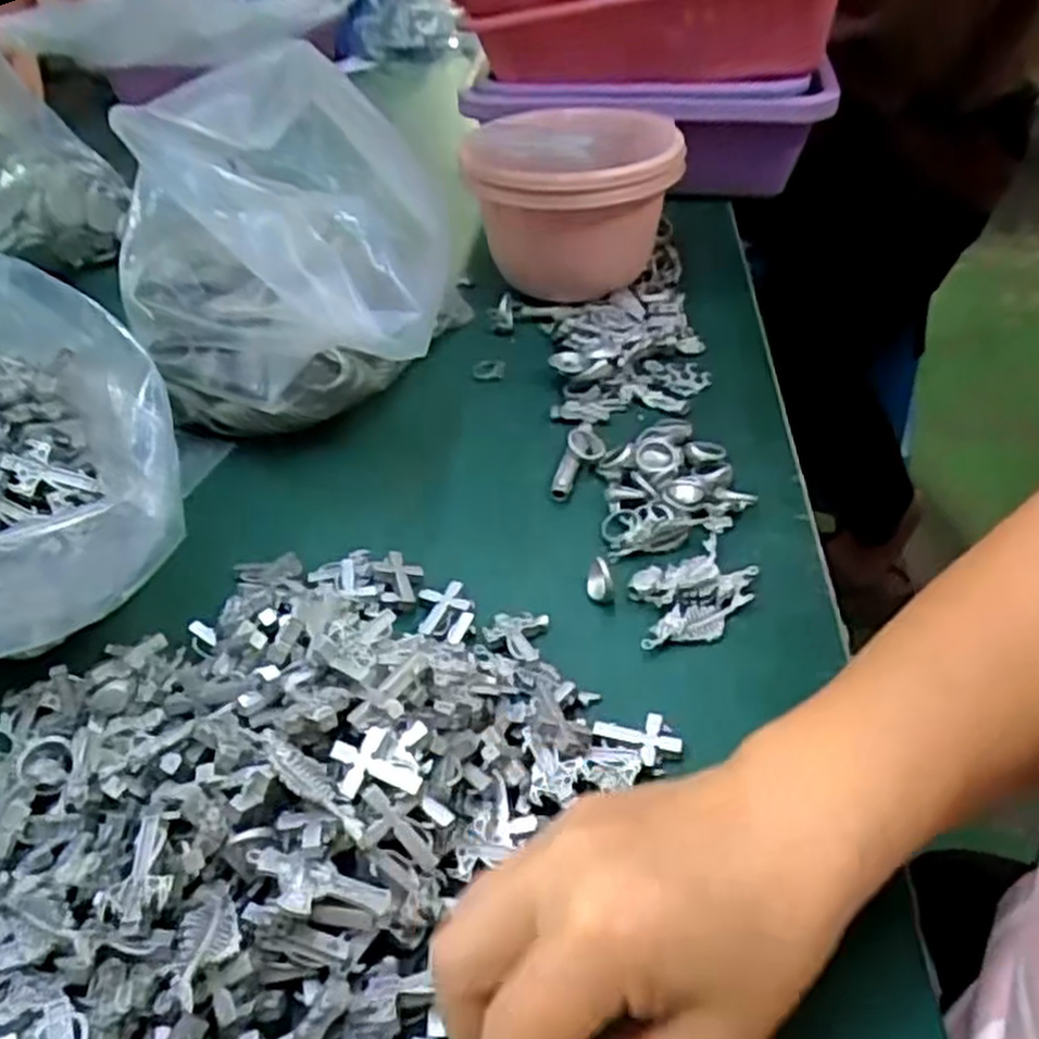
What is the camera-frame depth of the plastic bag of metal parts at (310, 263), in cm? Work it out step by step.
Opposite edges: (215, 69), (340, 413)
Real span across the view ≈ 20.3 cm
Span in the image = sqrt((340 - 215)^2 + (413 - 69)^2) = 366 px
Focal length ≈ 870 px
Depth = focal length * real span / span in the image = 870 * 20.3 / 366 = 48.3 cm
